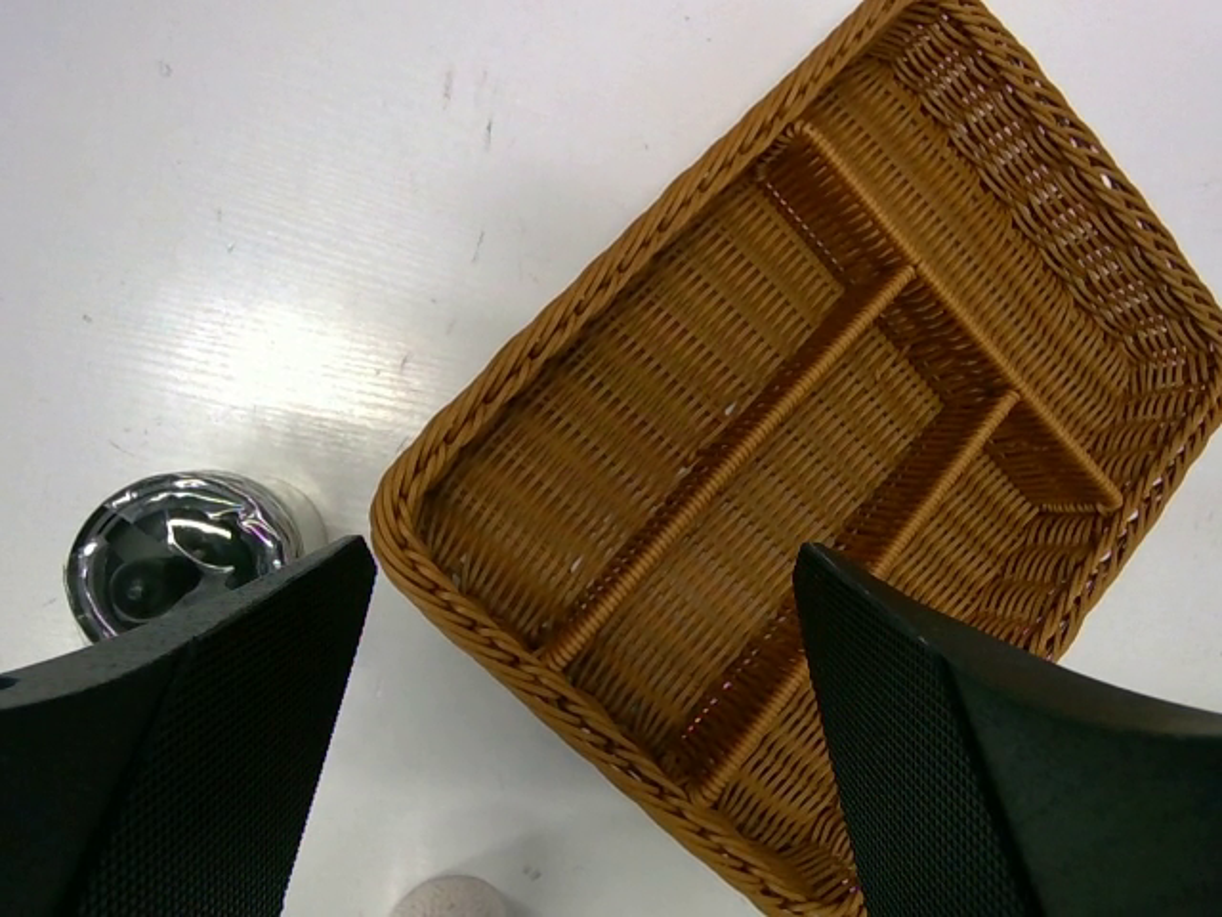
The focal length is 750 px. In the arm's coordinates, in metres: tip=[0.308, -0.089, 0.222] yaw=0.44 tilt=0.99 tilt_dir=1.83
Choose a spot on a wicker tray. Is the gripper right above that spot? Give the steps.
Wicker tray: at (902, 333)
Where the gripper would land: (481, 536)
Offset right in the picture ≈ 0.215 m
Offset up in the picture ≈ 0.109 m
Picture right, in the arm's axes = (cos(yaw), sin(yaw)) = (cos(0.44), sin(0.44)) = (0.905, 0.426)
Picture up, in the arm's axes = (-sin(yaw), cos(yaw)) = (-0.426, 0.905)
Move = offset right × picture right + offset up × picture up = 0.215 × (0.905, 0.426) + 0.109 × (-0.426, 0.905) = (0.148, 0.190) m
Target = tip + move = (0.308, -0.089) + (0.148, 0.190) = (0.456, 0.101) m
Length of the move = √(0.148² + 0.190²) = 0.241 m
Lined up (within 0.02 m)? 0.241 ≥ 0.02, so no
